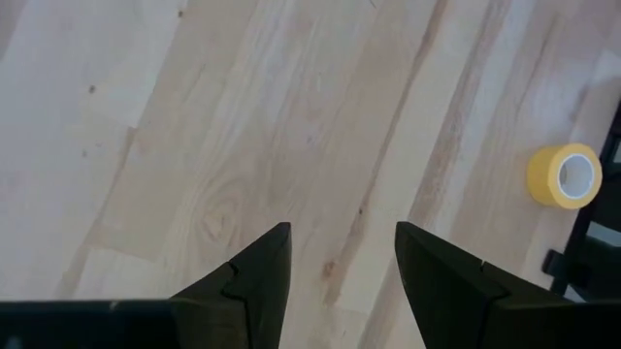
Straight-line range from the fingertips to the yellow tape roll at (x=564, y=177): 0.297 m.
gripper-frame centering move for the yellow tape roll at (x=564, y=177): Right: 0.229 m / down: 0.046 m.
